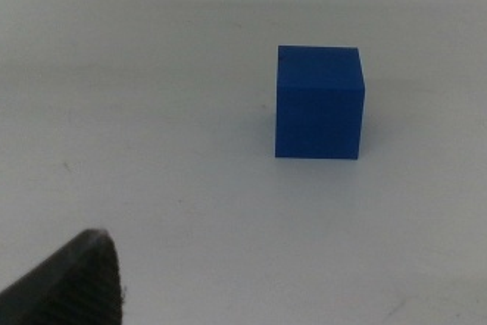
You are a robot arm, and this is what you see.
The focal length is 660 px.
Verify: TCP axis passes within 3.2 cm of the blue cube. Answer yes or no.
Answer:
No
How far does the TCP still need to travel forward to reach the level of the blue cube (centimeters)? Leave out the unit.
Answer:
25.6
